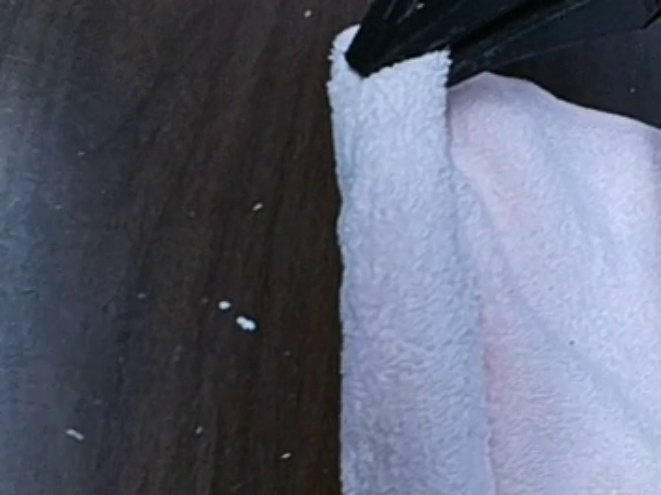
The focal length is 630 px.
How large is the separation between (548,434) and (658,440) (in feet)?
0.140

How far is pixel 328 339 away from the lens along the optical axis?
0.166m

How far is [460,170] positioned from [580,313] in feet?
0.179

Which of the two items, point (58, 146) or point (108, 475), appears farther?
point (58, 146)

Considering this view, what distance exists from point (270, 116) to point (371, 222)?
0.182 ft

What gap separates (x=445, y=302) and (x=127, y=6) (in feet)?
0.427

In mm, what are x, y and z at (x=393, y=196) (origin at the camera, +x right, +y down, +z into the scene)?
(15, -12, 146)

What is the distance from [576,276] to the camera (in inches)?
6.94

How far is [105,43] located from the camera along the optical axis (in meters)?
0.173

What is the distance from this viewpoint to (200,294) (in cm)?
16.0

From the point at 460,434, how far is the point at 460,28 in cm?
9.9

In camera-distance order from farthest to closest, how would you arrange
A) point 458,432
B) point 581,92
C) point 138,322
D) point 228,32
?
1. point 581,92
2. point 228,32
3. point 138,322
4. point 458,432

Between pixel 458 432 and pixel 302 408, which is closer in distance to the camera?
pixel 458 432

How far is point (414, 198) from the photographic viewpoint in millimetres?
146

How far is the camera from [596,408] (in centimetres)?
16.1

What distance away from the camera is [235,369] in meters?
0.156

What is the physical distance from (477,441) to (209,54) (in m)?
0.132

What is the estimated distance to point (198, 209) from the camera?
167mm

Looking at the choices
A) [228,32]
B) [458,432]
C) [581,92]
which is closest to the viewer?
[458,432]

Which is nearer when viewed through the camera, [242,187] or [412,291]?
[412,291]

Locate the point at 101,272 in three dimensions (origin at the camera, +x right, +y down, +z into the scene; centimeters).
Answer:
(-5.8, 0.5, 15.4)

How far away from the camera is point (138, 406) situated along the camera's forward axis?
0.147 meters

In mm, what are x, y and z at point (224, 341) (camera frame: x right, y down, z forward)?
(-27, 23, 158)
